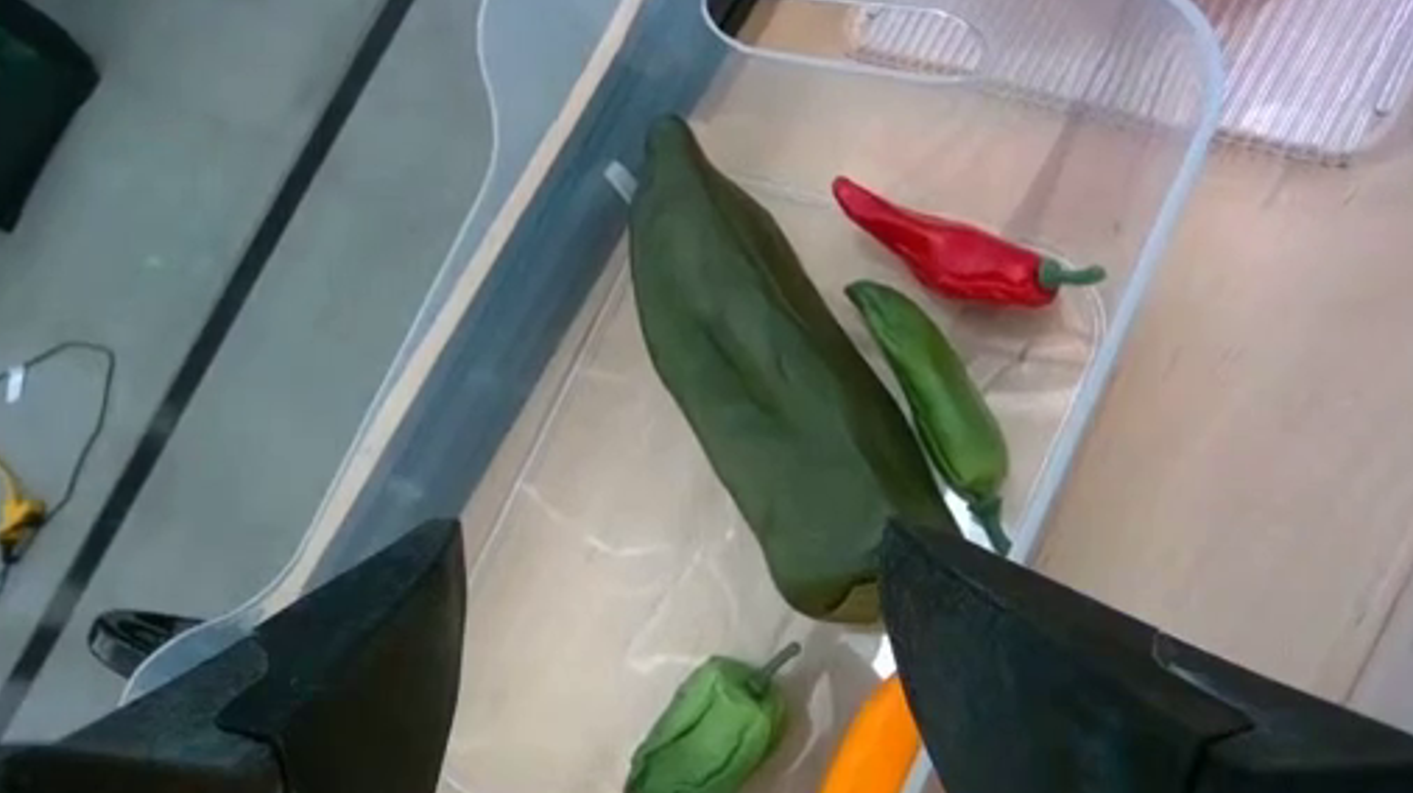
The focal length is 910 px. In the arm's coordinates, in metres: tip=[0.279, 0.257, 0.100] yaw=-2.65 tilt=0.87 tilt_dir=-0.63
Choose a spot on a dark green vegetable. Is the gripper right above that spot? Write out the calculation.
Dark green vegetable: at (783, 397)
Where the gripper would land: (861, 667)
Error right in the picture ≈ -0.001 m
Error up in the picture ≈ 0.048 m
Picture right, in the arm's axes = (cos(yaw), sin(yaw)) = (cos(-2.65), sin(-2.65)) = (-0.882, -0.472)
Picture up, in the arm's axes = (-sin(yaw), cos(yaw)) = (0.472, -0.882)
Move = error right · picture right + error up · picture up = -0.001 · (-0.882, -0.472) + 0.048 · (0.472, -0.882) = (0.024, -0.042) m
Target = tip + move = (0.279, 0.257) + (0.024, -0.042) = (0.303, 0.215) m
Distance to move = √(0.024² + (-0.042)²) = 0.048 m
Lined up (within 0.02 m)? 0.048 ≥ 0.02, so no
